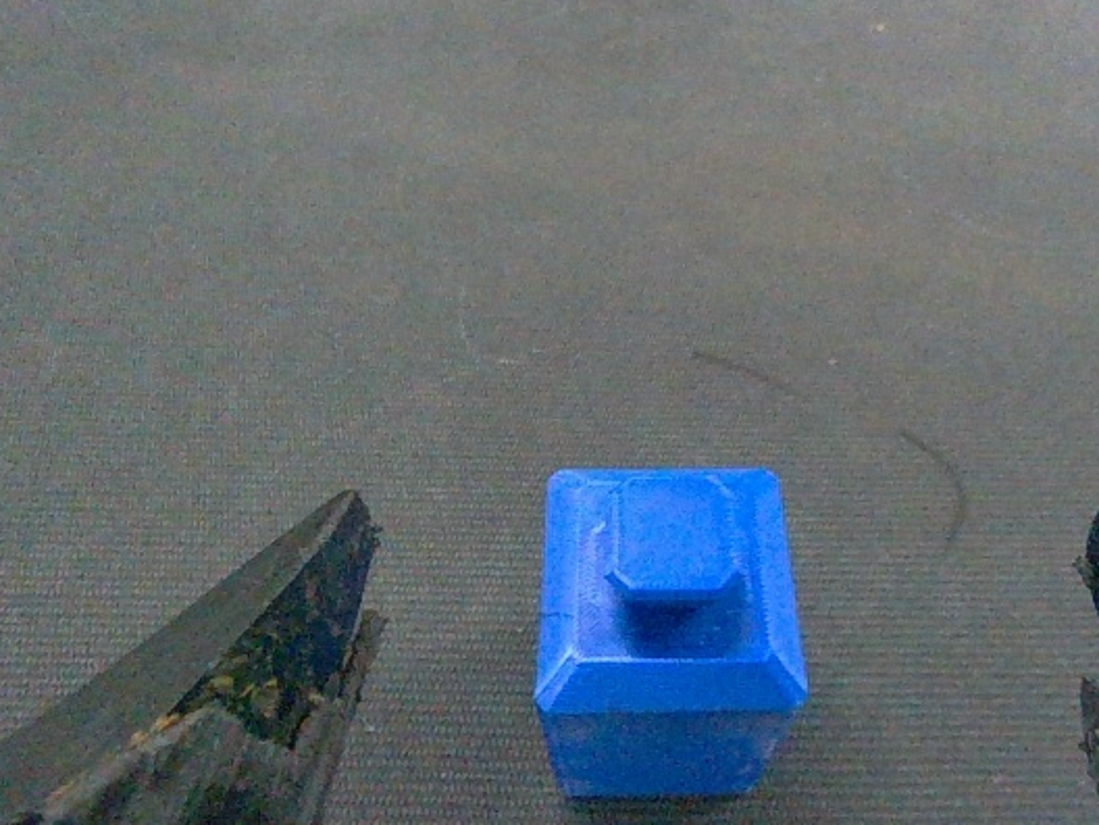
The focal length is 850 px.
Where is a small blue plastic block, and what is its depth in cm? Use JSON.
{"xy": [671, 684], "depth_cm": 13.0}
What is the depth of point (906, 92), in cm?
39.2
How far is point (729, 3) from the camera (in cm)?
44.2
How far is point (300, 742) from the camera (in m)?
0.082
